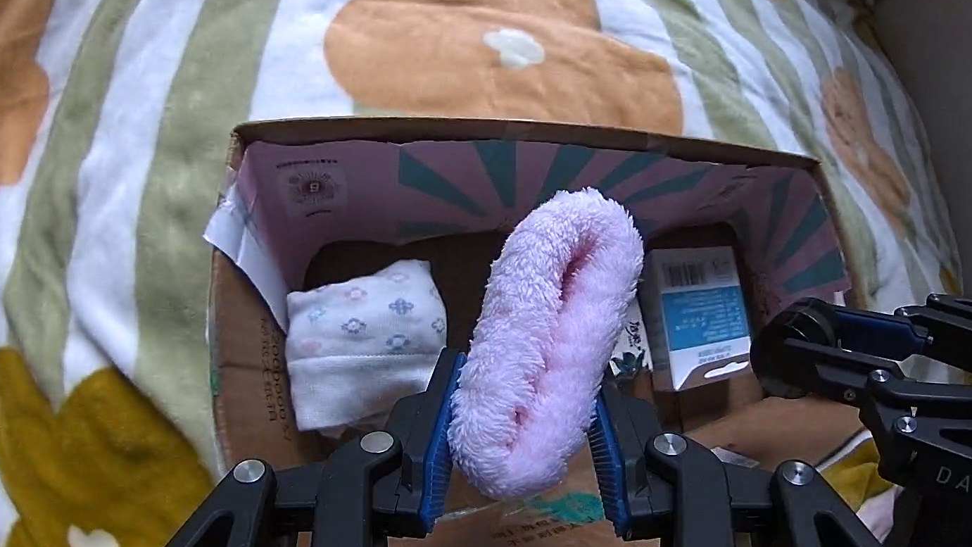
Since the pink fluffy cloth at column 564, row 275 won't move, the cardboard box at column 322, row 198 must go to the right in the image to meet it.
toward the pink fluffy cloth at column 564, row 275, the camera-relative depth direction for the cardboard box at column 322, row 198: closer
